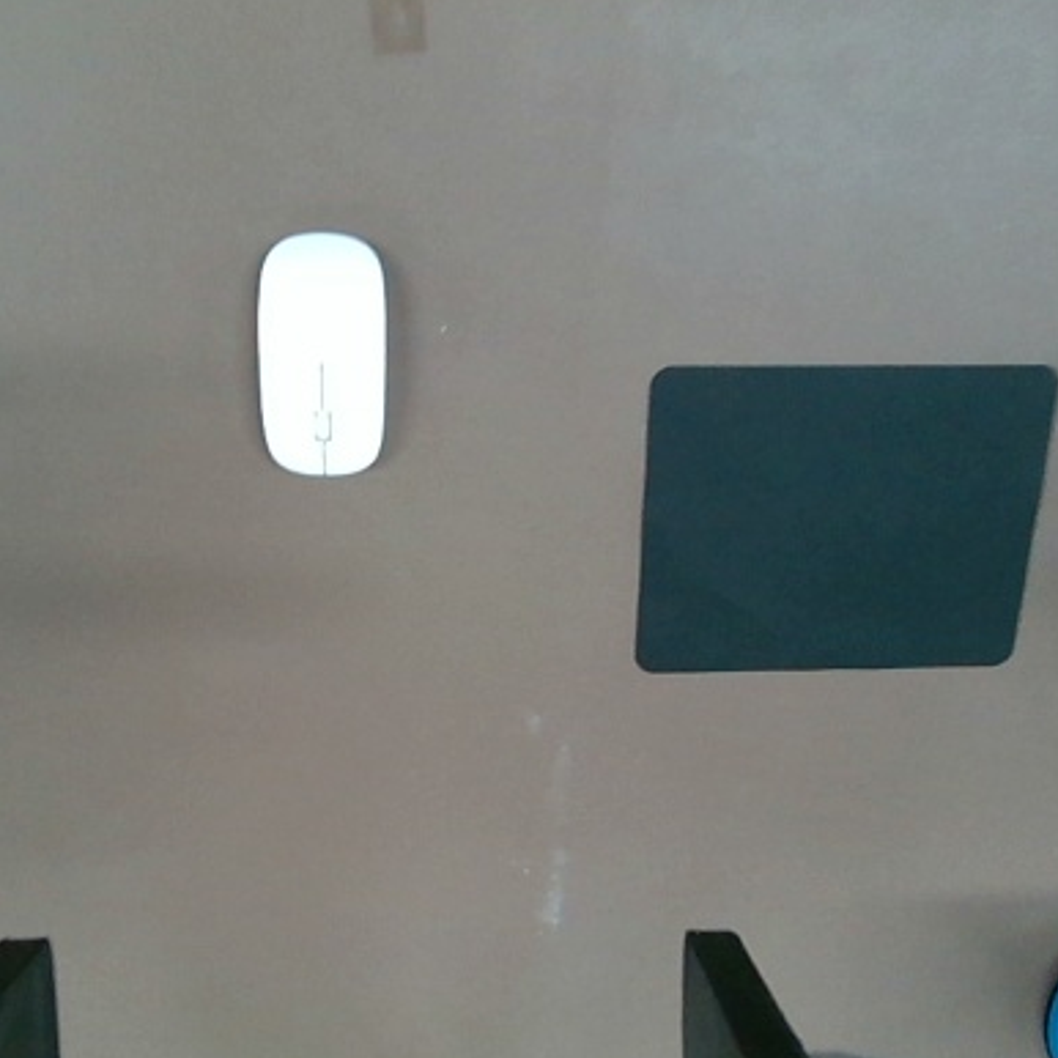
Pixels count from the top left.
**Question:** What's the actual width across the mouse?
(A) 0.032 m
(B) 0.058 m
**Answer:** B

**Question:** Estimate the actual length of the mouse.
(A) 0.067 m
(B) 0.113 m
(C) 0.023 m
(D) 0.040 m
**Answer:** B

